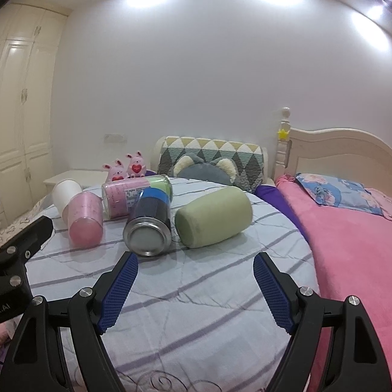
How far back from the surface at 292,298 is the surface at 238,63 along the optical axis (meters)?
By about 0.971 m.
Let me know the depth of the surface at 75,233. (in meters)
It's about 0.219 m away.
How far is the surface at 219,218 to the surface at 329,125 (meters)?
roughly 1.358 m
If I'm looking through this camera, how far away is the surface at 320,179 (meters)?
It's about 1.025 m away.
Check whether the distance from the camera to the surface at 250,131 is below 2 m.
Yep.
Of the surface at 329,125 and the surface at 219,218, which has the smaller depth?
Should be the surface at 219,218.
